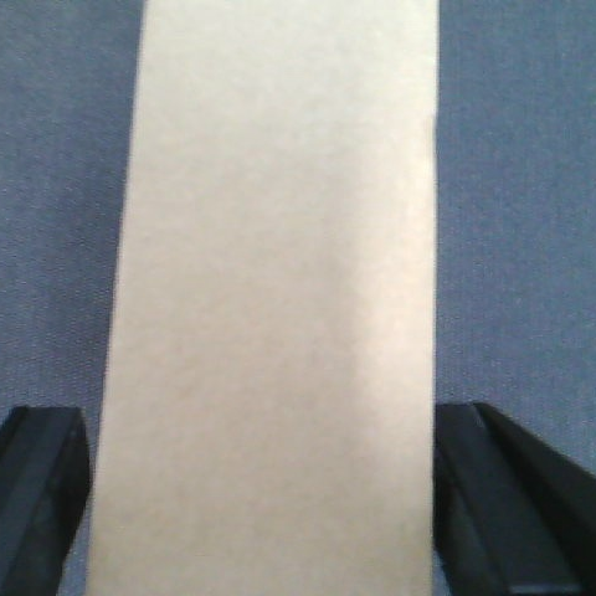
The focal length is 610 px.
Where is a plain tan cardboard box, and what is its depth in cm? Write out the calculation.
Pixel: (265, 466)
Endpoints: (117, 296), (432, 300)
Span in pixels = sqrt((432 - 117)**2 + (300 - 296)**2) = 315 px
Physical span ~ 4.8 cm
Depth = focal length * physical span / span in pixels = 610 * 4.8 / 315 = 9.3 cm
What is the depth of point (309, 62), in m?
0.098
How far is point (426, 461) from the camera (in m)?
0.087
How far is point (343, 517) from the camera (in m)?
0.086
